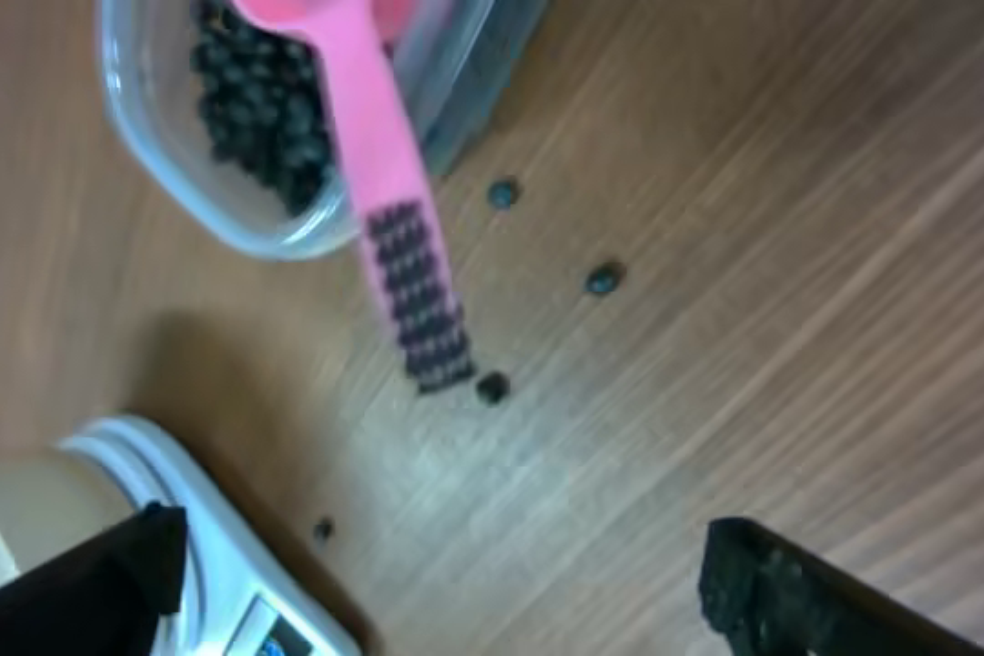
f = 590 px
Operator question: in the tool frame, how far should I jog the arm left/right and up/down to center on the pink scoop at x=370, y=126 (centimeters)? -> 1.6 cm to the left, then 5.8 cm up
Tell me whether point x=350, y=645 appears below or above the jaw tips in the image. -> below
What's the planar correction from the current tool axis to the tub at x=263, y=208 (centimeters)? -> 5.6 cm to the left, then 3.0 cm up
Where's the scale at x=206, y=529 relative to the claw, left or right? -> left
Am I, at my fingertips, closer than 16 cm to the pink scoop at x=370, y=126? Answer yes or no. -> yes
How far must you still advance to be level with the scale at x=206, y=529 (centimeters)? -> approximately 15.5 cm
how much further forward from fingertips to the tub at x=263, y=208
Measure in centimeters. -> approximately 10.5 cm
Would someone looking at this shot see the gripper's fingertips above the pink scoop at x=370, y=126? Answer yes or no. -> no
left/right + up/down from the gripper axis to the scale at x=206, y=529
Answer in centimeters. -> 12.2 cm to the left, then 14.5 cm down
